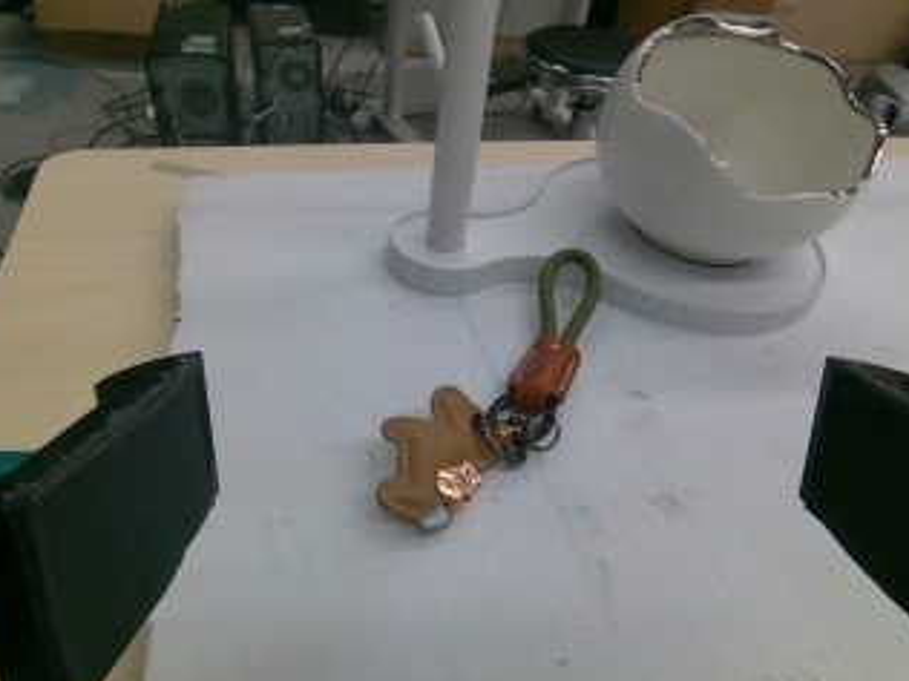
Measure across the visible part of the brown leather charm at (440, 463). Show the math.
Real span ≈ 3.8 cm
Edge pixels: (391, 420), (472, 492)
Span in pixels = √((472 - 391)² + (492 - 420)²) = 108 px
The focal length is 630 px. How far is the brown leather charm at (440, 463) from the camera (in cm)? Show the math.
Distance from the camera = focal length · real span / span in pixels = 630 · 3.8 / 108 = 22.2 cm
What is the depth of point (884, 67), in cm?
238.0
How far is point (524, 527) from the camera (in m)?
0.216
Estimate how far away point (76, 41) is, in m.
2.203
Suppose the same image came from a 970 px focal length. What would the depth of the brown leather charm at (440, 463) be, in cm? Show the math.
Distance from the camera = focal length · real span / span in pixels = 970 · 3.8 / 108 = 34.1 cm
